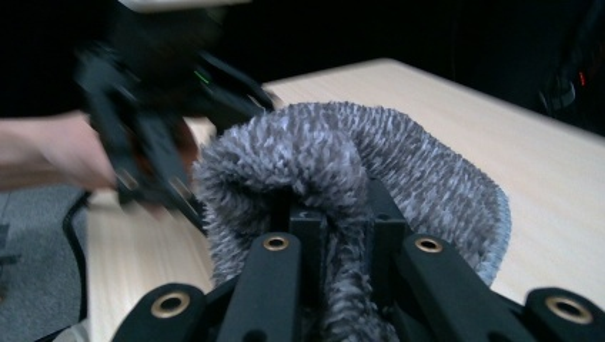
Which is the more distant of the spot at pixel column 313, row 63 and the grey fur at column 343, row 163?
the spot at pixel column 313, row 63
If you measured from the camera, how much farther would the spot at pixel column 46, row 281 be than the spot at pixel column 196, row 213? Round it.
34 inches
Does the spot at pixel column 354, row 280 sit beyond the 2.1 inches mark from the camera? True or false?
true
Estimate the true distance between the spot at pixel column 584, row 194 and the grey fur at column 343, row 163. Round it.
15 inches
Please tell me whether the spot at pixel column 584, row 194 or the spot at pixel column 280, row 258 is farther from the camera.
the spot at pixel column 584, row 194
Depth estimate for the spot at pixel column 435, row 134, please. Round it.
17 inches
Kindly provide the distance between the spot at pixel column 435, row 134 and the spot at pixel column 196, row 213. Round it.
15 inches
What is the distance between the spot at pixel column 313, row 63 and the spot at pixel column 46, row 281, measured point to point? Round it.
45 inches
